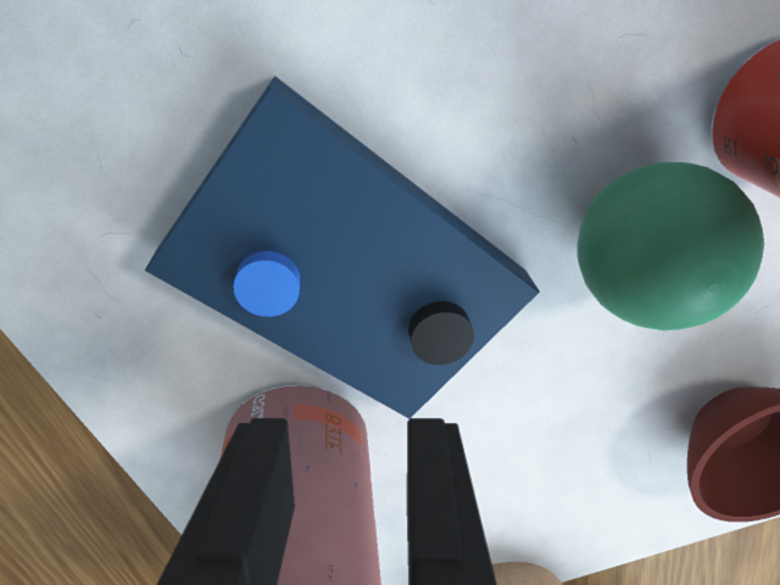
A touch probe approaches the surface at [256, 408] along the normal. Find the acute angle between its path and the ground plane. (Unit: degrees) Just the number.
0

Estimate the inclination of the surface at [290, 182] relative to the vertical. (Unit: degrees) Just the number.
90

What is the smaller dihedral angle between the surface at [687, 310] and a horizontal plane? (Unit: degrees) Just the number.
22

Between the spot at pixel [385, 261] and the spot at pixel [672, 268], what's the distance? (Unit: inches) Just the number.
3.8

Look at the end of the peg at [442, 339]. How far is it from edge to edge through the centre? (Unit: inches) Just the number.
1.0

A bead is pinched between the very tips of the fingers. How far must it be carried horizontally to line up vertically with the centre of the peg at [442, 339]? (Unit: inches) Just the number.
2.0

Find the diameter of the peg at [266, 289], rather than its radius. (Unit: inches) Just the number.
0.9

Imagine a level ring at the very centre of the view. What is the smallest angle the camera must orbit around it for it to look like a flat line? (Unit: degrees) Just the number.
59

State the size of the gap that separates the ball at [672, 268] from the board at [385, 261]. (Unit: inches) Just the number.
0.7

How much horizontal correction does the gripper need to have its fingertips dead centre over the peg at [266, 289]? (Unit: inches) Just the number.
1.1

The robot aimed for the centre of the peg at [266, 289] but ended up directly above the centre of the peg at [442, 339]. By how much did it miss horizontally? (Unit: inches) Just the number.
2.7

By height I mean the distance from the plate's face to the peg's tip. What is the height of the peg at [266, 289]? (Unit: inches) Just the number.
0.3

